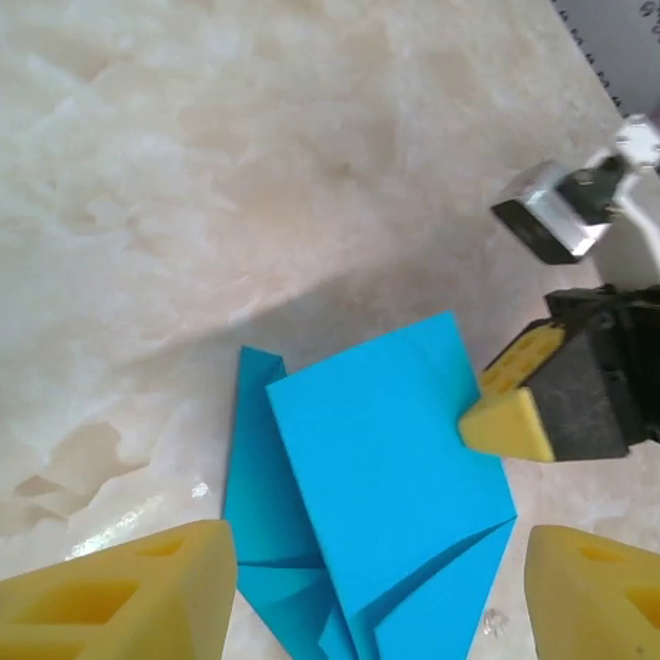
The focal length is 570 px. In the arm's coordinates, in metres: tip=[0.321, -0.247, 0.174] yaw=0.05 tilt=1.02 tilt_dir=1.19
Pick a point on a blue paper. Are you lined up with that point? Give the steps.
Blue paper: at (407, 510)
Where the gripper would land if lowered straight down: (145, 576)
Gap right in the image: about 0.081 m
Gap up in the image: about 0.026 m
Image right, in the arm's axes = (cos(yaw), sin(yaw)) = (cos(0.05), sin(0.05)) = (0.999, 0.050)
Image up, in the arm's axes = (-sin(yaw), cos(yaw)) = (-0.050, 0.999)
Move = gap right * image right + gap up * image up = 0.081 * (0.999, 0.050) + 0.026 * (-0.050, 0.999) = (0.080, 0.030) m
Target = tip + move = (0.321, -0.247) + (0.080, 0.030) = (0.401, -0.217) m
Length of the move = sqrt(0.080^2 + 0.030^2) = 0.085 m
Lined up (within 0.02 m)? 0.085 >= 0.02, so no
